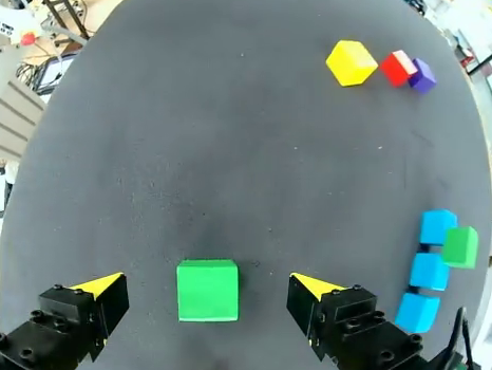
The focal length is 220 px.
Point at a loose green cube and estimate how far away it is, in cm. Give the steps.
Pixel: (207, 291)
Edges: (177, 290), (239, 290)
Size in the image = 239 - 177 = 62 px
Physical size ≈ 3.0 cm
Distance from the camera = focal length · physical size / size in the image = 220 · 3.0 / 62 = 10.6 cm
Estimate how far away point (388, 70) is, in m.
0.158
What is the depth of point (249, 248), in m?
0.135
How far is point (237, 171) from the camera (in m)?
0.141
